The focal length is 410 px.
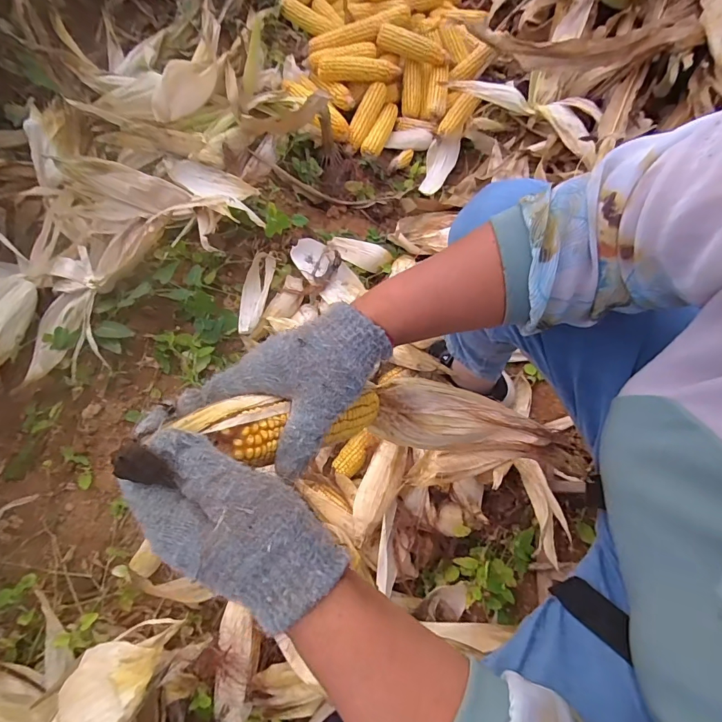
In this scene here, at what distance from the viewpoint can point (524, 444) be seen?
1.232ft

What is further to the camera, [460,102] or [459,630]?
[460,102]

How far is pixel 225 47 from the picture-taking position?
105.7 centimetres

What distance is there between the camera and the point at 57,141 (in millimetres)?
971

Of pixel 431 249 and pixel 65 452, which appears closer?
pixel 65 452

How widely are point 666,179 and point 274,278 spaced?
2.273ft

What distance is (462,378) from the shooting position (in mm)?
725

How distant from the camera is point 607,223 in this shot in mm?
279

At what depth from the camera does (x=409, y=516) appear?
0.68 meters

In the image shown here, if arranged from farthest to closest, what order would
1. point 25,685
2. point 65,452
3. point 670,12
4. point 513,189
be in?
point 670,12, point 65,452, point 25,685, point 513,189

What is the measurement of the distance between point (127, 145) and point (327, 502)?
35.74 inches

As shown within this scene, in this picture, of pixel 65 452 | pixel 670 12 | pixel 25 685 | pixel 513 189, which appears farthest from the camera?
pixel 670 12

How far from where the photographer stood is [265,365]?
0.29 metres

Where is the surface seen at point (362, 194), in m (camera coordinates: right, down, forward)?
(0.004, -0.409, 1.004)

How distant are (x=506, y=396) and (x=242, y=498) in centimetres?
66.6

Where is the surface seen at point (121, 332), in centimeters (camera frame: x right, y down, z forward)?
(-44.6, -5.3, 76.0)

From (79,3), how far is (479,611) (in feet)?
6.06

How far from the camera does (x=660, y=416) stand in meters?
0.25

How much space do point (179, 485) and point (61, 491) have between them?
65.1 cm

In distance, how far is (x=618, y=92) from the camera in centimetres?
88.7

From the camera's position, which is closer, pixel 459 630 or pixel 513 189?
pixel 513 189

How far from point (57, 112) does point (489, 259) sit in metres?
1.18

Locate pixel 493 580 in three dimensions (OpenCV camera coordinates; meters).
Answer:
(0.206, 0.340, 0.633)
